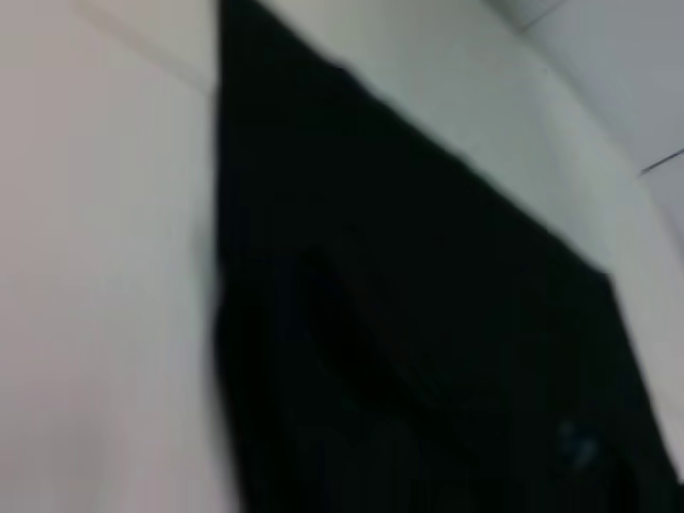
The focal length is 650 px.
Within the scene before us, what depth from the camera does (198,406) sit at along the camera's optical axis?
0.795 ft

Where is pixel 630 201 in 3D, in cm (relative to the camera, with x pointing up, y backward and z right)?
(8.4, -94.6, 42.5)

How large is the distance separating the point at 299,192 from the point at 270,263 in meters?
0.06

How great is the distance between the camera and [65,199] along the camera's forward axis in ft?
0.79

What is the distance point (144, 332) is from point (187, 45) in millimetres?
171

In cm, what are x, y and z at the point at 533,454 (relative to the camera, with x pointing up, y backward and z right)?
(-12.0, -40.3, 12.2)

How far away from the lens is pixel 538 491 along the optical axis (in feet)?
1.27

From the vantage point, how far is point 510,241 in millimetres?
538

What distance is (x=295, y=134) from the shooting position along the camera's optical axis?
1.218 ft

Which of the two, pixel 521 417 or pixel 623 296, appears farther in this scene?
pixel 623 296

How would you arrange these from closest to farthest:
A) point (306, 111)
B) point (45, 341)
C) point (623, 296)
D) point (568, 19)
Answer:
point (45, 341), point (306, 111), point (623, 296), point (568, 19)

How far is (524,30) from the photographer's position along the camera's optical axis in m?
0.96

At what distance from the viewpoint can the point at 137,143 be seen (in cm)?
28.1

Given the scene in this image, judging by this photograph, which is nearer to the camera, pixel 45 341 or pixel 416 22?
pixel 45 341

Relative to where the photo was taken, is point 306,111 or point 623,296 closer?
point 306,111

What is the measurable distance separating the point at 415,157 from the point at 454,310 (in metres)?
0.13

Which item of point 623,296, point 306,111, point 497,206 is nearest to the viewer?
point 306,111

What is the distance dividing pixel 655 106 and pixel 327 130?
83.1cm

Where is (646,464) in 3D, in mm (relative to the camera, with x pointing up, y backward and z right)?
(-164, -526, 249)

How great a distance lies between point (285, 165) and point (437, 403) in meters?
0.15

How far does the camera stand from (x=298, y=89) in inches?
15.61

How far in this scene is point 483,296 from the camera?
1.487 feet

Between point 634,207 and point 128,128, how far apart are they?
2.765 feet
